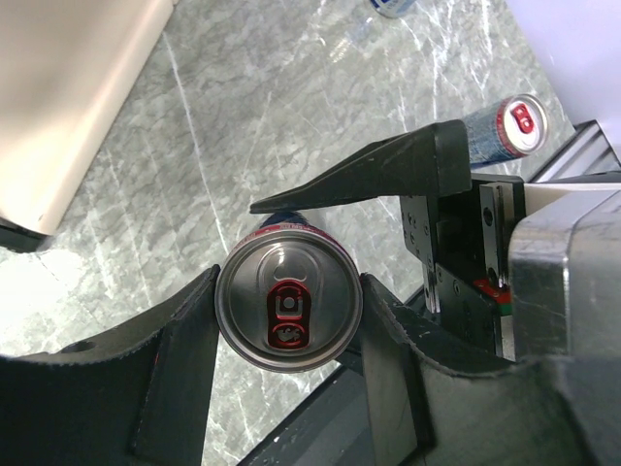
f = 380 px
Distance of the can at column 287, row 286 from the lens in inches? It's about 5.1 in away.
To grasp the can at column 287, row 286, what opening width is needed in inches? 2.1 in
